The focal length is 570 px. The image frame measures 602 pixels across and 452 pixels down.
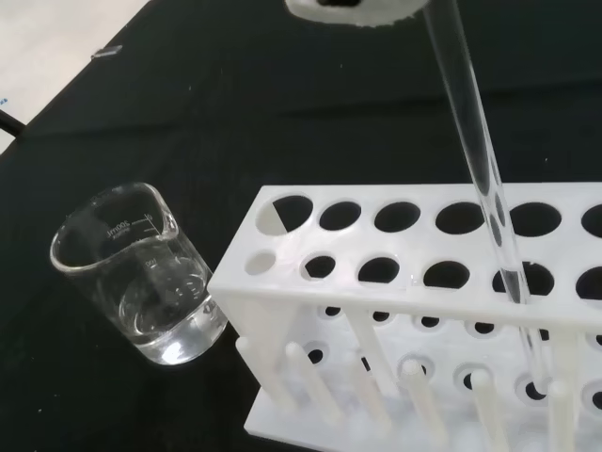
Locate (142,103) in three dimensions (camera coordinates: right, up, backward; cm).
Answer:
(-18.1, 13.9, -64.8)

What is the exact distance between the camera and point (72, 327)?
42.0 cm

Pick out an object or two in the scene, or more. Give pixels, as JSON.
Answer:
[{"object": "beaker", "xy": [142, 273]}, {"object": "glass rod", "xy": [475, 155]}]

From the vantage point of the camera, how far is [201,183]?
0.50 m

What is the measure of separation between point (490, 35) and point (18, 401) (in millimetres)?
469

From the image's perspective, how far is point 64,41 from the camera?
10.725 ft

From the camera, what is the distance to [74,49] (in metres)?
3.12

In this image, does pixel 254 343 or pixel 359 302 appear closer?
pixel 359 302

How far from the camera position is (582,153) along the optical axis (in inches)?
14.67

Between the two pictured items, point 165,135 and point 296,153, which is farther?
point 165,135

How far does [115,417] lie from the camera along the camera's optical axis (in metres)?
0.35

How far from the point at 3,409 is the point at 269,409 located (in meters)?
0.20

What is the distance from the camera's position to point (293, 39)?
633 mm

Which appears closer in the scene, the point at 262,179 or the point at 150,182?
the point at 262,179

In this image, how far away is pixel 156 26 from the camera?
31.72 inches

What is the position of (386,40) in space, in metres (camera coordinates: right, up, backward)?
(0.080, 0.181, -0.561)

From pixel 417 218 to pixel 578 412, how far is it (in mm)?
112

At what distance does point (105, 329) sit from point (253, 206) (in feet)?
0.57
